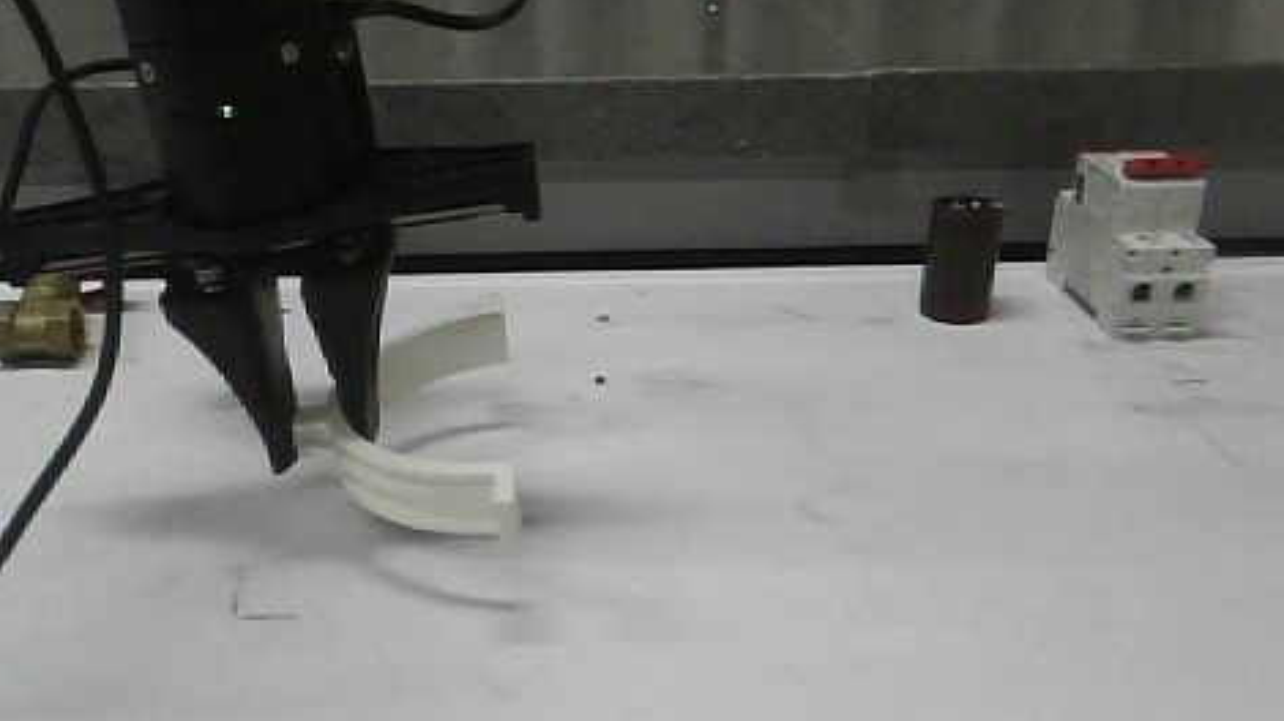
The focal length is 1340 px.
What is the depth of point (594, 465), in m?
0.487
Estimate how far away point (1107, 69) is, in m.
0.624
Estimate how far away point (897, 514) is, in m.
0.450
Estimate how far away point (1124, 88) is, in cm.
62.1
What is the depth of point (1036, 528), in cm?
44.4
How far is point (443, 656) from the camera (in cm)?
38.4
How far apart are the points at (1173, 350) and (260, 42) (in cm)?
40.7
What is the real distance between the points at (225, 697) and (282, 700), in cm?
1.6
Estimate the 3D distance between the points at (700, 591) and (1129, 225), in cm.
28.7
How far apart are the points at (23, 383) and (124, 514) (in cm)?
12.8
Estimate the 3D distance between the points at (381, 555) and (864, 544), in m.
0.156
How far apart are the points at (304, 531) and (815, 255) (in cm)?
32.4
